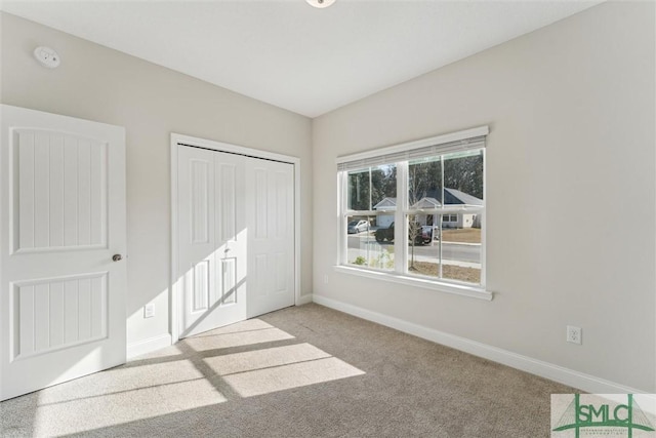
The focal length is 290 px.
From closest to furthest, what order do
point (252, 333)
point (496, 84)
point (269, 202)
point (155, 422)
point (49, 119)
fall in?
point (155, 422), point (49, 119), point (496, 84), point (252, 333), point (269, 202)

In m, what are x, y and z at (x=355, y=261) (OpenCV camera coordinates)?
(0.37, 0.57, 3.89)

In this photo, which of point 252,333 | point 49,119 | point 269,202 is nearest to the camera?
point 49,119

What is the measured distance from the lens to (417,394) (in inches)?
81.8

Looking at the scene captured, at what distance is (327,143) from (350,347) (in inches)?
105

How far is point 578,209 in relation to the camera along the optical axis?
2.14 metres

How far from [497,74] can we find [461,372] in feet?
8.45

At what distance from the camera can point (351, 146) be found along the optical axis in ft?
12.4

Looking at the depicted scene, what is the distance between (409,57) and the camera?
272 centimetres

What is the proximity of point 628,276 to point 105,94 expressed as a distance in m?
4.32

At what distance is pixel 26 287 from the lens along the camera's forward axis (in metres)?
2.07

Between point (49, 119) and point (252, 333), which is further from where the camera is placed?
point (252, 333)

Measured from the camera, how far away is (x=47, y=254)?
215 cm

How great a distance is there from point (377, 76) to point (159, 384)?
135 inches

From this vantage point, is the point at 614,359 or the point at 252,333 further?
the point at 252,333

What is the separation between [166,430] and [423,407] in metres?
1.63

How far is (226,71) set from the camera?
298 centimetres

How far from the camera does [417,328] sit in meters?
3.08

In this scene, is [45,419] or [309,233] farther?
[309,233]

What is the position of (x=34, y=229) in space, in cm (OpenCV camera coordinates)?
(-215, 7, 211)

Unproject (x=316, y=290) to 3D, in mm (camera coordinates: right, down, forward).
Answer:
(-176, 1074, 4309)

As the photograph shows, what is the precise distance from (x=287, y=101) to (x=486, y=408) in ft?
12.0

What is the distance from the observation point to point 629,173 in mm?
1951
